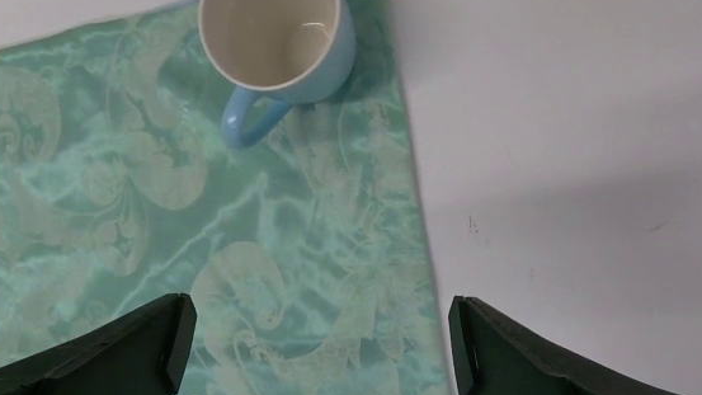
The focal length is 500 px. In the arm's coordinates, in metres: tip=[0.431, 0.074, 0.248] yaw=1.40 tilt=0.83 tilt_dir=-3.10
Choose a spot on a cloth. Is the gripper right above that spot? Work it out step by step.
Cloth: at (86, 194)
Spot straight below the gripper: (402, 249)
Offset right in the image ≈ -0.264 m
Offset up in the image ≈ 0.041 m
Image right, in the arm's axes = (cos(yaw), sin(yaw)) = (cos(1.40), sin(1.40)) = (0.170, 0.985)
Image up, in the arm's axes = (-sin(yaw), cos(yaw)) = (-0.985, 0.170)
Move = offset right · image right + offset up · image up = -0.264 · (0.170, 0.985) + 0.041 · (-0.985, 0.170) = (-0.085, -0.253) m
Goal = tip + move = (0.431, 0.074) + (-0.085, -0.253) = (0.346, -0.179) m
Distance to move = √((-0.085)² + (-0.253)²) = 0.267 m
Lined up (within 0.02 m)? 0.267 ≥ 0.02, so no
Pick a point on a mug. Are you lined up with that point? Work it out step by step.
Mug: at (274, 23)
Spot straight below the gripper: (402, 249)
Offset right in the image ≈ -0.086 m
Offset up in the image ≈ 0.157 m
Image right, in the arm's axes = (cos(yaw), sin(yaw)) = (cos(1.40), sin(1.40)) = (0.170, 0.985)
Image up, in the arm's axes = (-sin(yaw), cos(yaw)) = (-0.985, 0.170)
Move = offset right · image right + offset up · image up = -0.086 · (0.170, 0.985) + 0.157 · (-0.985, 0.170) = (-0.169, -0.058) m
Goal = tip + move = (0.431, 0.074) + (-0.169, -0.058) = (0.262, 0.016) m
Distance to move = √((-0.169)² + (-0.058)²) = 0.179 m
Lined up (within 0.02 m)? 0.179 ≥ 0.02, so no
